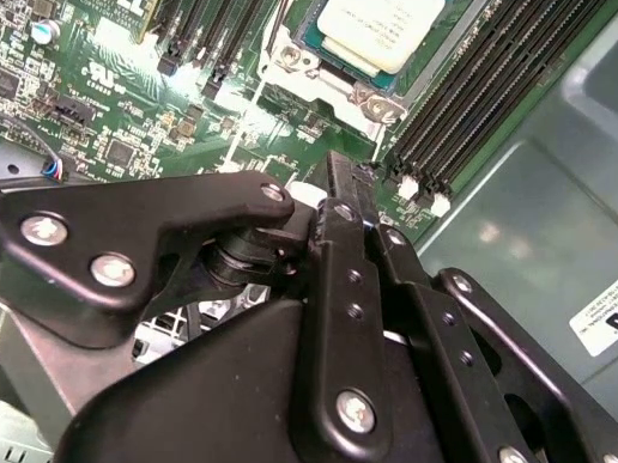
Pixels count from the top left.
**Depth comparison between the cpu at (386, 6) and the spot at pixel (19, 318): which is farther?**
the cpu at (386, 6)

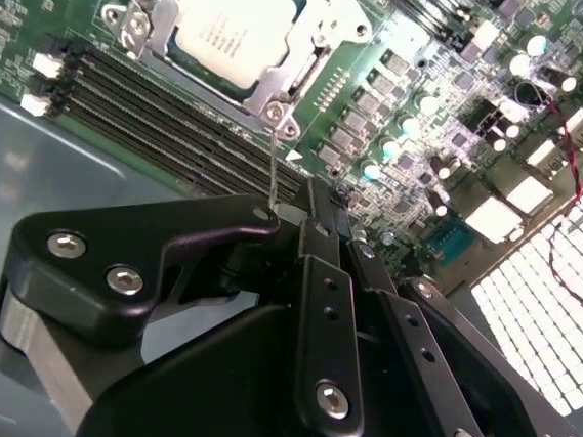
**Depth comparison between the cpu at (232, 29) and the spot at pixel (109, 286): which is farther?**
the cpu at (232, 29)

